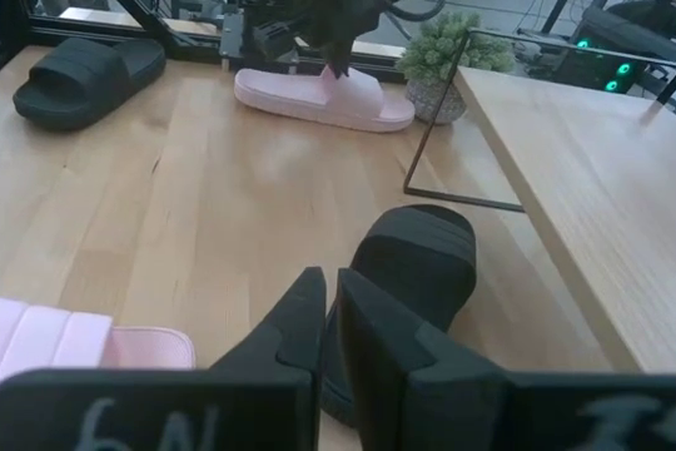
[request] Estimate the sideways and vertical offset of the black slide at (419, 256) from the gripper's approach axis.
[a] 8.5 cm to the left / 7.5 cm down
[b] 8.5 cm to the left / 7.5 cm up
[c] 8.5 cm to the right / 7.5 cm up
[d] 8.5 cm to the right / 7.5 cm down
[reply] d
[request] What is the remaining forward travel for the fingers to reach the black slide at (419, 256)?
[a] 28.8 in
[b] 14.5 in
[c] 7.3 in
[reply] c
